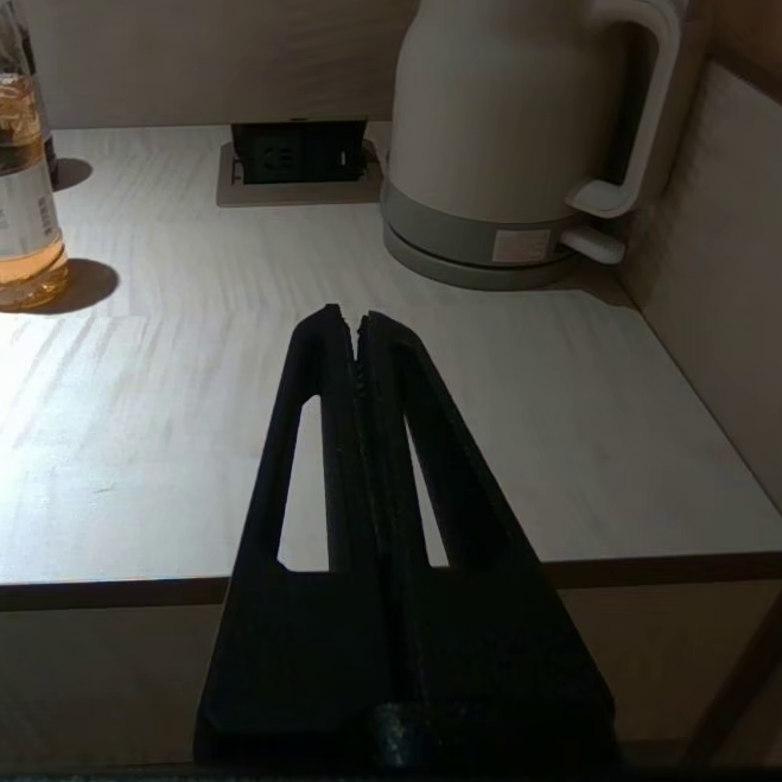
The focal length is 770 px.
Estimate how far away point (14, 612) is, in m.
0.326
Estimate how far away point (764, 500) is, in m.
0.359
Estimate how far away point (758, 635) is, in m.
0.359
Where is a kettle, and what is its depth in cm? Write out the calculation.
Position in the image: (500, 190)
Edge pixels: (396, 95), (675, 142)
Apparent size = sqrt((675 - 396)^2 + (142 - 95)^2) = 283 px
Actual size ≈ 16.7 cm
Depth = focal length * actual size / apparent size = 770 * 16.7 / 283 = 45.4 cm
